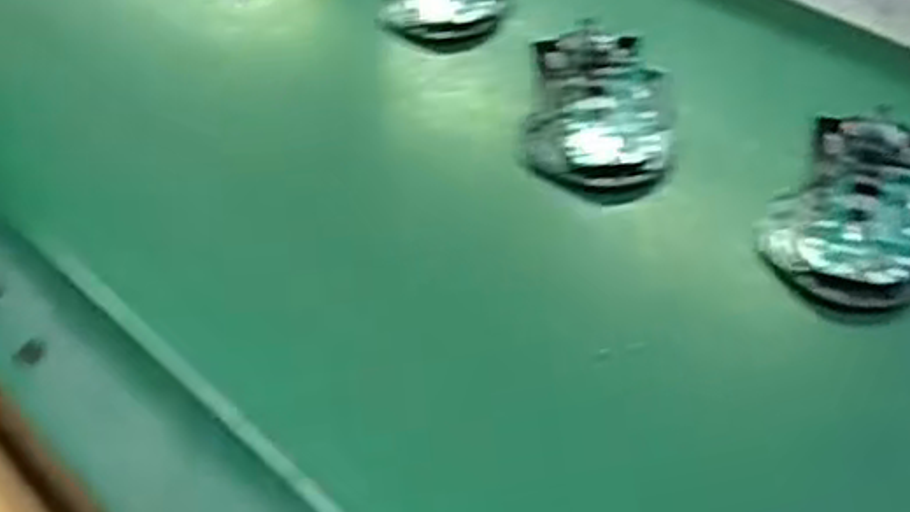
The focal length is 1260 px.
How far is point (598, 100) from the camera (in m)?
0.60
